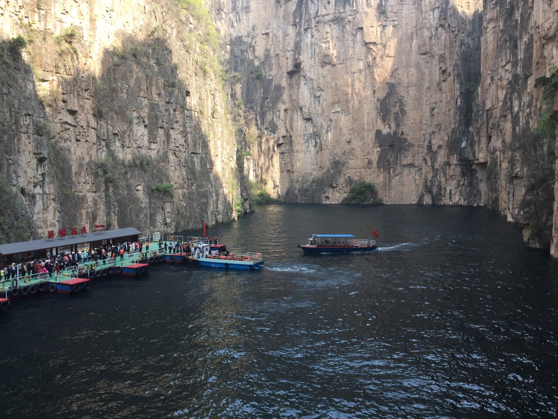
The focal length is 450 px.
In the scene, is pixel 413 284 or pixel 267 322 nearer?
pixel 267 322

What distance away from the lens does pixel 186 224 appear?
216ft

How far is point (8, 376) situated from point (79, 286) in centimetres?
1454

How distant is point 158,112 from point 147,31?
1151 centimetres

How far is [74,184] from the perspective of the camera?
152 feet

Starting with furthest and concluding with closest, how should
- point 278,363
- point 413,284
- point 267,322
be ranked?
1. point 413,284
2. point 267,322
3. point 278,363

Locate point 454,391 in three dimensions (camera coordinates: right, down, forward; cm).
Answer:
(741, 767, 1875)

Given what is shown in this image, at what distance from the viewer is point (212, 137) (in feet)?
254

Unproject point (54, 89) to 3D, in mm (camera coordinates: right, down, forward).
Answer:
(-22550, -12031, 44750)

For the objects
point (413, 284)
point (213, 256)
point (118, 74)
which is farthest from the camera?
point (118, 74)

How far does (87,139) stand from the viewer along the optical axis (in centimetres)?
4869

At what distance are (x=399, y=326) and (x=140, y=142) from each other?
4402cm

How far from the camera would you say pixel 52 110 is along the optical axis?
4441 cm

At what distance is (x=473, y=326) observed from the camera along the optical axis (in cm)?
2555

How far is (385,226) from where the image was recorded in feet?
235

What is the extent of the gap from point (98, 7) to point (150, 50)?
390 inches

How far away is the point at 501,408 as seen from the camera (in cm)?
1742

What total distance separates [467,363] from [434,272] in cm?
1822

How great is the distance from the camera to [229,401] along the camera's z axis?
1836 centimetres

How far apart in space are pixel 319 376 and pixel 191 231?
48548mm

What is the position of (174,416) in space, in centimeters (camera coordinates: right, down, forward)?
(-402, 796, 1716)

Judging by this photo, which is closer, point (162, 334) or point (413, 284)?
point (162, 334)
